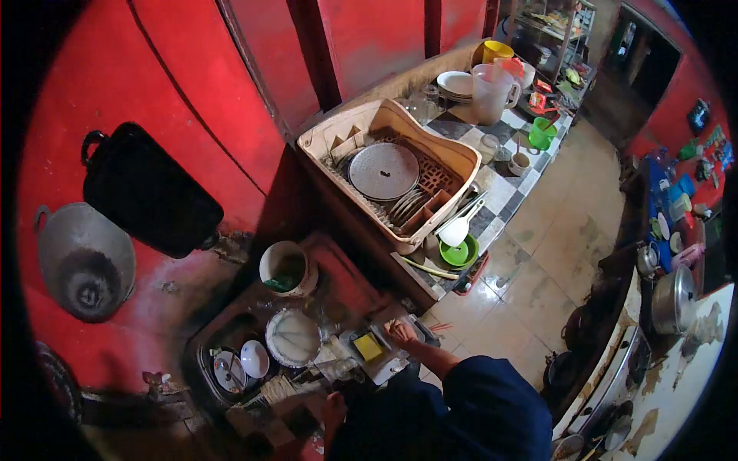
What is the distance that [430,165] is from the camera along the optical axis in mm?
728

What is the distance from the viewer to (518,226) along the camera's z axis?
1.419 meters

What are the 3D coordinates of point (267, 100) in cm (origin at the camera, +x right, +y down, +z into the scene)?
(-32.2, -35.2, 56.4)

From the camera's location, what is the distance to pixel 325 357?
28.71 inches

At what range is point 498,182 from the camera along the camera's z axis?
0.710 metres

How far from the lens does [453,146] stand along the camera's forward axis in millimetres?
633

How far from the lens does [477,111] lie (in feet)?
2.623

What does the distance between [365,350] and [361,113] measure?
30.55 inches

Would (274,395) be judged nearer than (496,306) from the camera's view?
Yes

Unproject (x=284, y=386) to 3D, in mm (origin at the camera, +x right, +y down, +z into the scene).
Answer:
(-354, 609, 675)

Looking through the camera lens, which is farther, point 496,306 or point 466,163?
point 496,306

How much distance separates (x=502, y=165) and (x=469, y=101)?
0.295 m

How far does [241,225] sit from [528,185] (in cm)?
100.4

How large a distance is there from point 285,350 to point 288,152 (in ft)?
2.350

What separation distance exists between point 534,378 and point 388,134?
5.316 feet

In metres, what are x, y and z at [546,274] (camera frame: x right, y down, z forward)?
(1.219, 0.373, 1.384)

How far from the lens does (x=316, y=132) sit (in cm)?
67.0

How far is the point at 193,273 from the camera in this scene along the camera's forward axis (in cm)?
65.7

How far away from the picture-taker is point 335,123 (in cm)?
68.9

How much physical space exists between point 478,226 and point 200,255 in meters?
0.923
